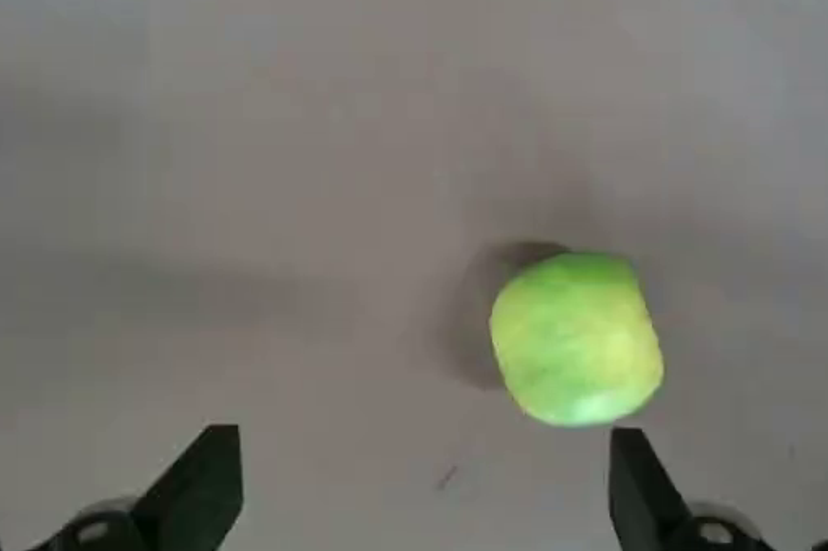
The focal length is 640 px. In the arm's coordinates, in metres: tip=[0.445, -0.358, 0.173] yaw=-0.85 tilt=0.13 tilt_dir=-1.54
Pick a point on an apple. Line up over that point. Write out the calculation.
Apple: pixel (577, 338)
Spot straight below the gripper: (418, 262)
Offset right in the picture ≈ 0.066 m
Offset up in the picture ≈ -0.018 m
Picture right, in the arm's axes = (cos(yaw), sin(yaw)) = (cos(-0.85), sin(-0.85)) = (0.660, -0.751)
Picture up, in the arm's axes = (-sin(yaw), cos(yaw)) = (0.751, 0.660)
Move = offset right × picture right + offset up × picture up = 0.066 × (0.660, -0.751) + (-0.018) × (0.751, 0.660) = (0.030, -0.061) m
Goal = tip + move = (0.445, -0.358) + (0.030, -0.061) = (0.475, -0.419) m
Length of the move = √(0.030² + (-0.061)²) = 0.068 m
Lined up before the move (within 0.02 m)? 0.068 ≥ 0.02, so no
